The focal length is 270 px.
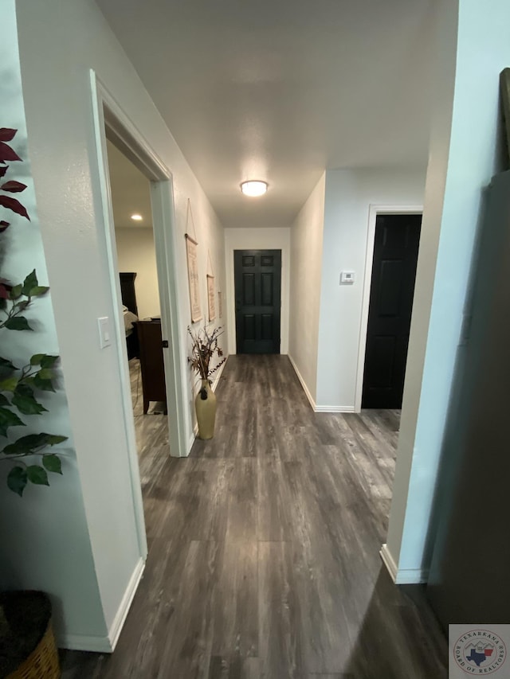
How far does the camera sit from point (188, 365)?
215cm

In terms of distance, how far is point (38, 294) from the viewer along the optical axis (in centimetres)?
65

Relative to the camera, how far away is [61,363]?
2.50ft

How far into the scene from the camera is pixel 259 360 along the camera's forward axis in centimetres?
480

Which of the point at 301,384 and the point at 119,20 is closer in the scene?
the point at 119,20

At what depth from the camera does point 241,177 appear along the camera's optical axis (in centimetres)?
253

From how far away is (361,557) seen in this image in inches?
52.6

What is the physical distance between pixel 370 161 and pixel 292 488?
2.63m

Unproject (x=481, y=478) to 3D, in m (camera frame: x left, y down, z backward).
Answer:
(-0.75, 0.46, -0.88)

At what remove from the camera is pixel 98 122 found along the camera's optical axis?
0.94 meters

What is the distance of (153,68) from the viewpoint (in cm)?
126

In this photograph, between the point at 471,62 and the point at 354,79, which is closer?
the point at 471,62

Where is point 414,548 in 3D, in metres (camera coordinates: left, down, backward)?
(-0.72, 0.94, -1.19)

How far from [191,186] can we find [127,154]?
109 centimetres

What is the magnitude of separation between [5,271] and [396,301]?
2.85 m

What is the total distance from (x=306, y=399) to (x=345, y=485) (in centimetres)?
138

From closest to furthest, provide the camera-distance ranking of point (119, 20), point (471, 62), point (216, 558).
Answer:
point (471, 62) < point (119, 20) < point (216, 558)

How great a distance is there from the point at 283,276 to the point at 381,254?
2.45 metres

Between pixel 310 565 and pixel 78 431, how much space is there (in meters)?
1.25

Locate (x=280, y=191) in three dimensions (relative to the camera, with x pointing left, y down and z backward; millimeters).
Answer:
(-287, -1642, -2939)

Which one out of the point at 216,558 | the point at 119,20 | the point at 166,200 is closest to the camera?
the point at 119,20

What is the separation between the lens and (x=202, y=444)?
2273 millimetres

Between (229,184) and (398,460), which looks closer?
(398,460)
